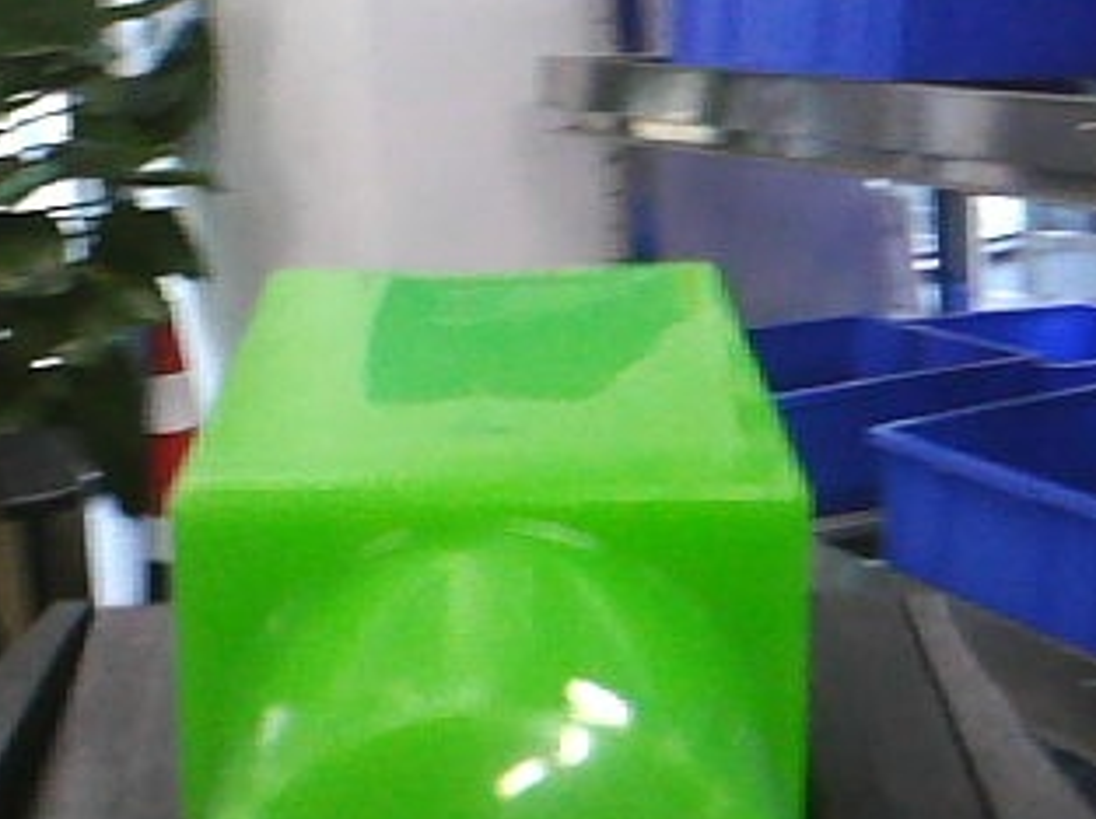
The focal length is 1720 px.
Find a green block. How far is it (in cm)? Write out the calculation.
Position in the image: (509, 474)
Endpoints: (180, 700), (807, 700)
Apparent size = 807 - 180 = 627 px
True size ≈ 3.1 cm
Depth = focal length × true size / apparent size = 1720 × 3.1 / 627 = 8.5 cm
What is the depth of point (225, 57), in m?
2.531
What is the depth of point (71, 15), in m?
2.323
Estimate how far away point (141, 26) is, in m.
2.641
